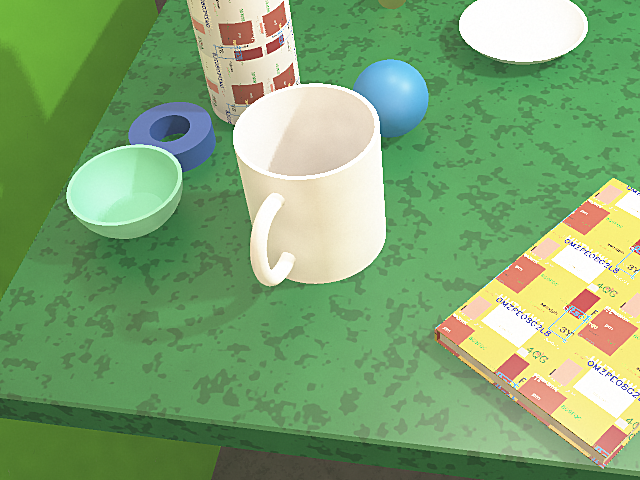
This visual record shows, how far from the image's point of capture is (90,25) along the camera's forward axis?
3.039ft

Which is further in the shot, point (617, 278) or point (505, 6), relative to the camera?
point (505, 6)

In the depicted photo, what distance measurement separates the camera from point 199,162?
65.7cm

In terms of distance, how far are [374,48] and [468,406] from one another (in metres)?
0.362

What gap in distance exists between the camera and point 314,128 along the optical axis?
1.910 ft

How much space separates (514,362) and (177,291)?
0.226 metres

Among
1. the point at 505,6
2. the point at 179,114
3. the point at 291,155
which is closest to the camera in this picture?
the point at 291,155

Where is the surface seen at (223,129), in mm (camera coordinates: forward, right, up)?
(685, -77, 89)

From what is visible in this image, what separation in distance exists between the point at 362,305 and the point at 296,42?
0.997 feet

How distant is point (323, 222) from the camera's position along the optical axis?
1.720 feet

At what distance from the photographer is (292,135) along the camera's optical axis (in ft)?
1.915

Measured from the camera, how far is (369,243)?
1.837 feet

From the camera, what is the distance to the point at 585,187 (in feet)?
1.975

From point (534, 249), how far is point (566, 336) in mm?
70

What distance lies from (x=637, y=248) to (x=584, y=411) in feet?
0.423

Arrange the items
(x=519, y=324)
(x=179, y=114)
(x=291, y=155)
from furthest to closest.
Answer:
1. (x=179, y=114)
2. (x=291, y=155)
3. (x=519, y=324)

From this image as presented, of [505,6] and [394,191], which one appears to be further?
[505,6]

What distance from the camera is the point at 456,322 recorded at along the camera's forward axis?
518mm

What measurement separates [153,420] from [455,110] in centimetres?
33.5

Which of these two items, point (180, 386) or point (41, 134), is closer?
point (180, 386)

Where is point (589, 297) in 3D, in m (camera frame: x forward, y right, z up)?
(0.521, 0.164, -0.035)

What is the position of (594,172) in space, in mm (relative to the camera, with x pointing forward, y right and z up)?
(611, 196, 48)

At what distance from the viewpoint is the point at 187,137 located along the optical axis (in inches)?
25.70
